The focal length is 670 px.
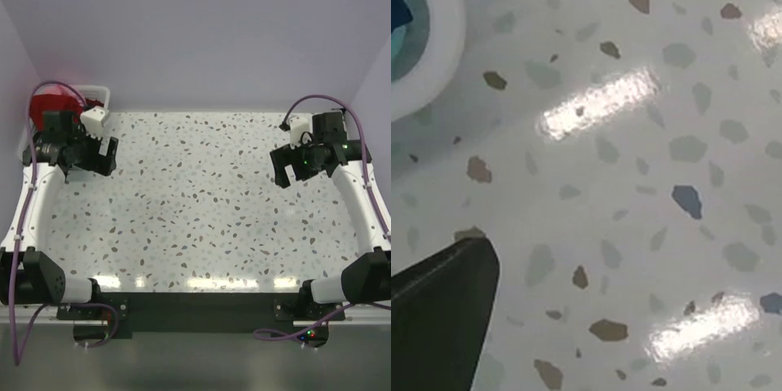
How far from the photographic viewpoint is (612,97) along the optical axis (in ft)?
1.183

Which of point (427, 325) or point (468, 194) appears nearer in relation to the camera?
point (427, 325)

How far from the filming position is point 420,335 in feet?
0.390

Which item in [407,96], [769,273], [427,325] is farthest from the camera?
[769,273]

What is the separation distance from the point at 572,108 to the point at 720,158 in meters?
0.085

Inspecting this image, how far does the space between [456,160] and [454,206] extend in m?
0.025

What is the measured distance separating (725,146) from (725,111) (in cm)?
1.9

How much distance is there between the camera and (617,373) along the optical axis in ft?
1.249

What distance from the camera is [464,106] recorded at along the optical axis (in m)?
0.380

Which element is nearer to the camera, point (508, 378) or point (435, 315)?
point (435, 315)

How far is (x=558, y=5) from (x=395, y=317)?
27.9cm

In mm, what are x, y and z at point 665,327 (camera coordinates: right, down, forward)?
(44, 72, 371)

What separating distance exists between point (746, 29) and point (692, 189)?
9.1cm

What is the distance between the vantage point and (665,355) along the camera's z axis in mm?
373

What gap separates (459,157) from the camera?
0.384 metres

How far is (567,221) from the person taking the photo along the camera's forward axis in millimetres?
376

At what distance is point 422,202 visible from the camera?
1.289 ft

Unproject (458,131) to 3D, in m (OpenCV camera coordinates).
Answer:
(-0.069, -0.036, 0.383)

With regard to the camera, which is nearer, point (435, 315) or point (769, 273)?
point (435, 315)

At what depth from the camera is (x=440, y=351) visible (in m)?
0.128

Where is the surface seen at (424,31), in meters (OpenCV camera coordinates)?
(-0.081, -0.084, 0.355)

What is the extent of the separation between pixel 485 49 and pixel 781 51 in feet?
0.527

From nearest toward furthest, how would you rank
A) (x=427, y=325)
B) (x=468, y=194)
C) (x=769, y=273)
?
(x=427, y=325), (x=769, y=273), (x=468, y=194)
